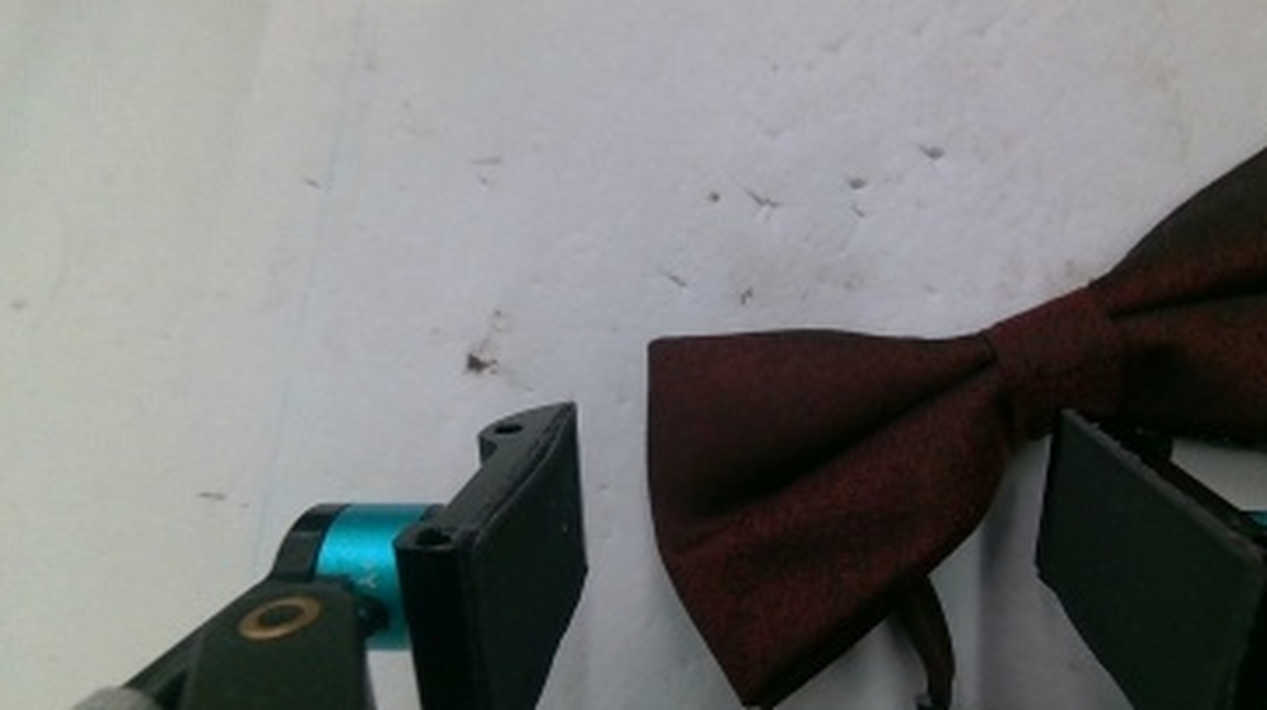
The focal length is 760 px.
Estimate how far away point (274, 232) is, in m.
0.154
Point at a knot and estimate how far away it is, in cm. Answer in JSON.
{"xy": [1062, 348], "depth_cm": 10.0}
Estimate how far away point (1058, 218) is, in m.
0.125
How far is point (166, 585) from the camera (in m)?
0.140
